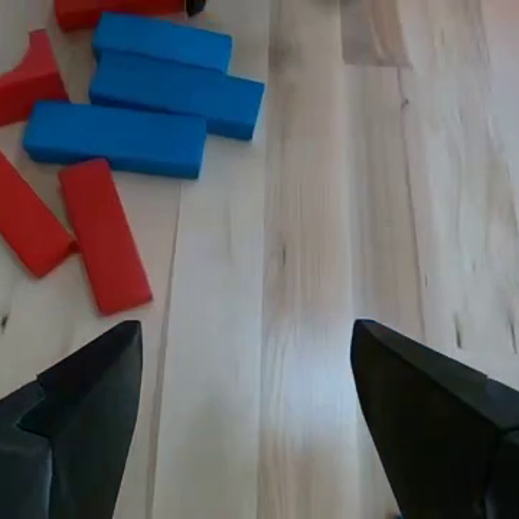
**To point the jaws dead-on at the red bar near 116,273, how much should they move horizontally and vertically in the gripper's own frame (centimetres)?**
left by 5.1 cm and down by 2.4 cm

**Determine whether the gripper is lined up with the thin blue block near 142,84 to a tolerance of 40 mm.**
no

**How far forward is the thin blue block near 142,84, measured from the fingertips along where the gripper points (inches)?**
6.6 in

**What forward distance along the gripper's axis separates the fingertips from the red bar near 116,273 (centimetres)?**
10.2 cm

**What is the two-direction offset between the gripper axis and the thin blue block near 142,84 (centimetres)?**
left by 4.4 cm and up by 5.7 cm

